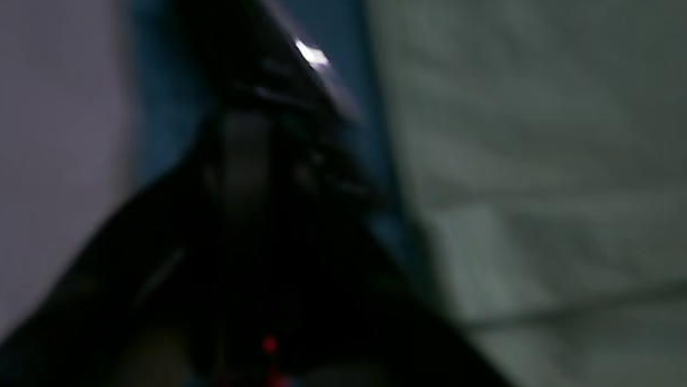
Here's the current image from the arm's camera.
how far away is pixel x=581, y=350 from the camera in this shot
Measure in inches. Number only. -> 10.4
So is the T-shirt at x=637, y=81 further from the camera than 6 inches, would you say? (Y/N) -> Y
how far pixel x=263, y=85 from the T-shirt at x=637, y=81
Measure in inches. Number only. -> 6.2
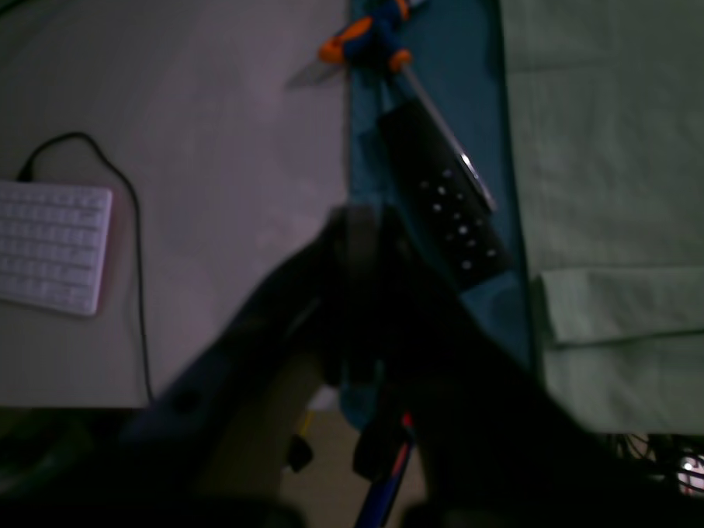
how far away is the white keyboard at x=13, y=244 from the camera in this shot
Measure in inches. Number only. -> 17.4
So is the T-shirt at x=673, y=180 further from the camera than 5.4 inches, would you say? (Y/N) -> Y
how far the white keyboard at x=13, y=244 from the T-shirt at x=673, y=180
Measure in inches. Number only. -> 23.1
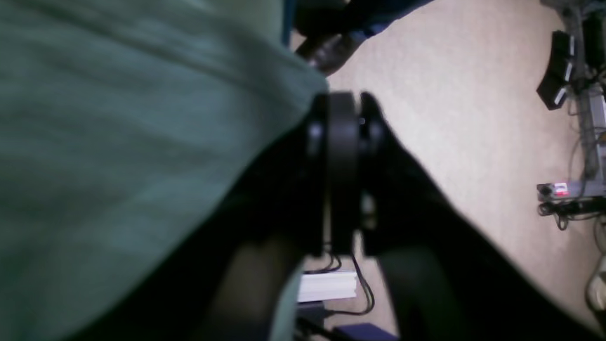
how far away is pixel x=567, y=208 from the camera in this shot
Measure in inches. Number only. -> 54.9
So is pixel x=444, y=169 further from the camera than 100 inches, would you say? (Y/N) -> N
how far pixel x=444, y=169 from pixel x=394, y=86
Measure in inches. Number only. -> 12.2
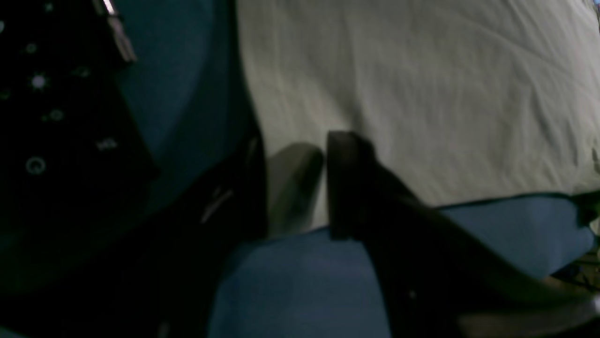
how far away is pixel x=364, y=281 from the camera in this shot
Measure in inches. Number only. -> 5.3
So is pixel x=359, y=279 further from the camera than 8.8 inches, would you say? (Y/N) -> N
